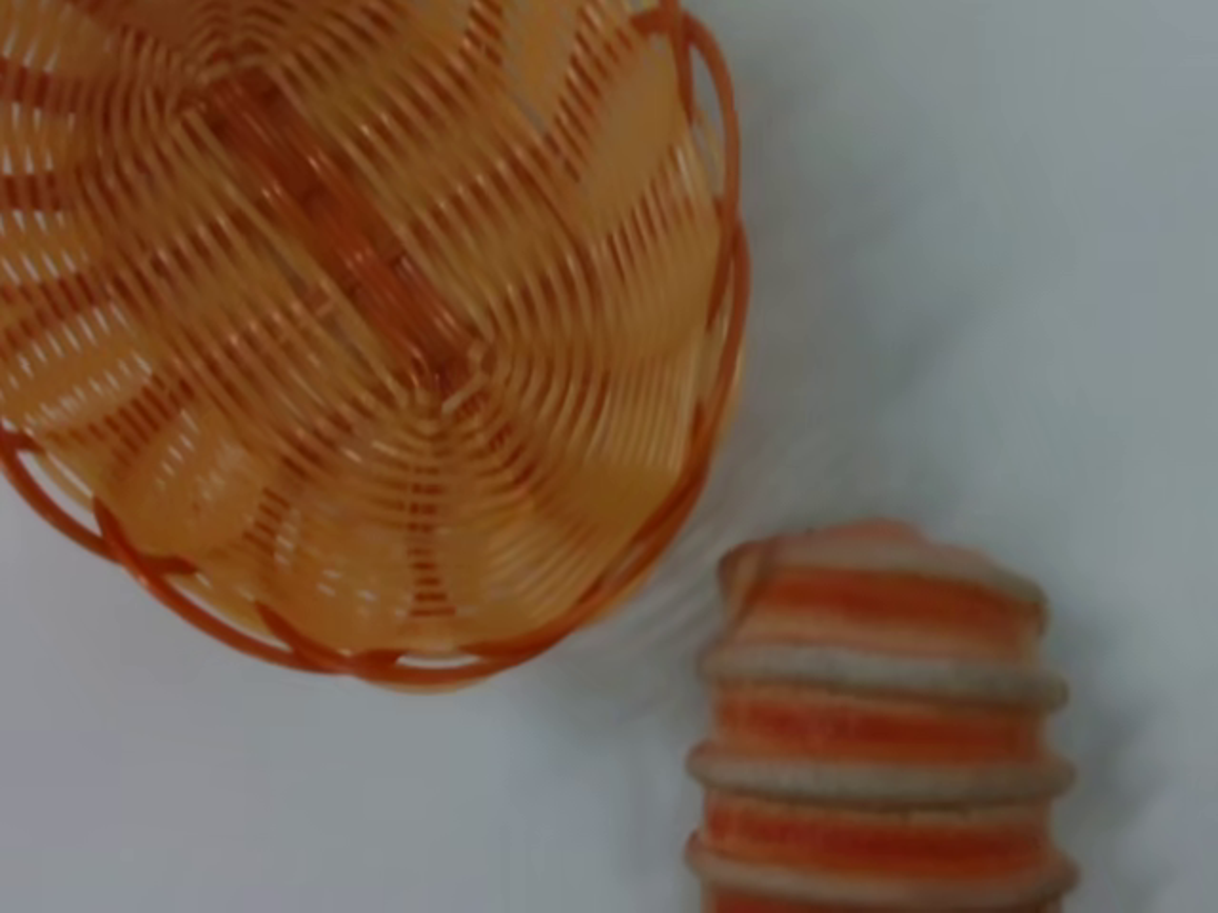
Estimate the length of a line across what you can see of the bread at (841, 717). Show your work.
Physical size: about 5.3 cm
Edge pixels: (710, 717), (1051, 717)
Size in pixels = 1051 - 710 = 341 px
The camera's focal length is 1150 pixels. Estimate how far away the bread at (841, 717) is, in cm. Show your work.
Distance from the camera = focal length * physical size / size in pixels = 1150 * 5.3 / 341 = 17.9 cm
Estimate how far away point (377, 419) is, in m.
0.210
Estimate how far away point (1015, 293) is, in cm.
21.9
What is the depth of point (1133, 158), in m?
0.222
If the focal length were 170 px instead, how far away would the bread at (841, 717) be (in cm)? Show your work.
Distance from the camera = focal length * physical size / size in pixels = 170 * 5.3 / 341 = 2.6 cm
